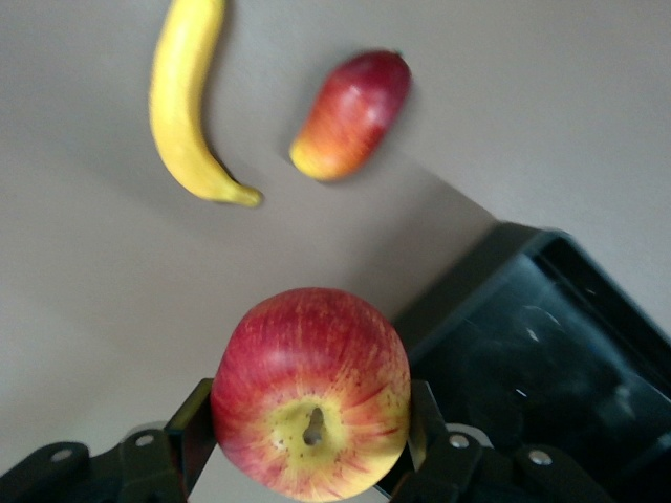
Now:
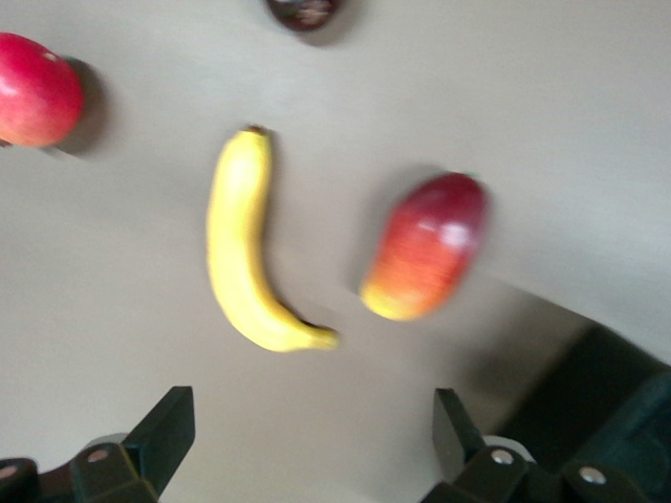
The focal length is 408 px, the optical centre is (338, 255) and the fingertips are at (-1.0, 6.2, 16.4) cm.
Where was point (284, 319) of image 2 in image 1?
[213, 167]
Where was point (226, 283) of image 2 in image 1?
[164, 118]
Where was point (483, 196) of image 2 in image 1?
[408, 73]
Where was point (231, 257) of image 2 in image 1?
[172, 91]
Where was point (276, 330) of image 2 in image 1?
[204, 176]
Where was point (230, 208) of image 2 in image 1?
[178, 42]
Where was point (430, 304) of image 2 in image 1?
[349, 166]
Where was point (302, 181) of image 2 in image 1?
[249, 41]
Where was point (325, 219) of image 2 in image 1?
[267, 83]
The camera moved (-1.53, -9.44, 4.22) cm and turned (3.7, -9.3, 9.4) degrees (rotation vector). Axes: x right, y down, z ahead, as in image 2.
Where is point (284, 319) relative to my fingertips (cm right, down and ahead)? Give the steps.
Same point in image 1: (213, 167)
Lens distortion: small
Corrected for the turn = (213, 167) rotated by (-3.7, 9.3, -9.4) degrees = (273, 212)
Parallax in y = 212 - 319 = -107 px
Pixels from centre = 212 - 255 = -43 px
Depth = (focal length · move down - pixels from centre · move ahead) / parallax = (408 · (-9.44) - (-43) · 4.22) / (-107) = (-3851.52 - (-181.46)) / (-107) = -3670.06 / (-107) = 34.3 cm
Right of the camera = (x - centre x) · depth / focal length = (284 - 338) · 34.3 / 408 = -4.5 cm
Down from the camera = (y - centre y) · depth / focal length = (319 - 255) · 34.3 / 408 = 5.4 cm
From the fingertips = (right, down, depth) - fingertips = (-4.5, 5.4, 34.3) - (-1.0, 6.2, 16.4) = (-3.5, -0.8, 17.9) cm
Would the fingertips close on that exact spot? no
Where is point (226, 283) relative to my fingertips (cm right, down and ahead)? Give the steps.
Same point in image 1: (164, 118)
Lens distortion: small
Corrected for the turn = (164, 118) rotated by (-3.7, 9.3, -9.4) degrees = (224, 176)
Parallax in y = 176 - 283 = -107 px
Pixels from centre = 176 - 255 = -79 px
Depth = (focal length · move down - pixels from centre · move ahead) / parallax = (408 · (-9.44) - (-79) · 4.22) / (-107) = (-3851.52 - (-333.38)) / (-107) = -3518.14 / (-107) = 32.9 cm
Right of the camera = (x - centre x) · depth / focal length = (226 - 338) · 32.9 / 408 = -9.0 cm
Down from the camera = (y - centre y) · depth / focal length = (283 - 255) · 32.9 / 408 = 2.3 cm
From the fingertips = (right, down, depth) - fingertips = (-9.0, 2.3, 32.9) - (-1.0, 6.2, 16.4) = (-8.0, -3.9, 16.5) cm
Would the fingertips close on that exact spot? no
